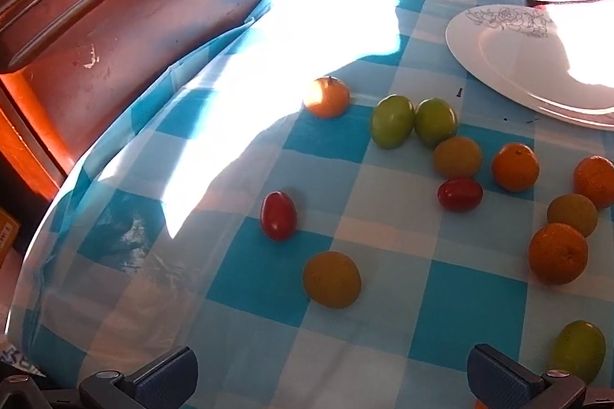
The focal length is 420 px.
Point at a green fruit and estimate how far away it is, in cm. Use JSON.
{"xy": [579, 350], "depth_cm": 16.6}
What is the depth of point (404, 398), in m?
0.185
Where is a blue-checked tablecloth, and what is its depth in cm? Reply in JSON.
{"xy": [444, 276], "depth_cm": 21.7}
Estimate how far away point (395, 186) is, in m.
0.250
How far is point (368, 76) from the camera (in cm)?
31.1
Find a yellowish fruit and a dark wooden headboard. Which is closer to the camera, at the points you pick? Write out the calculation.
Yellowish fruit: at (331, 280), depth ≈ 19.9 cm
Dark wooden headboard: at (109, 9), depth ≈ 23.2 cm
Depths: 19.9 < 23.2
Answer: yellowish fruit
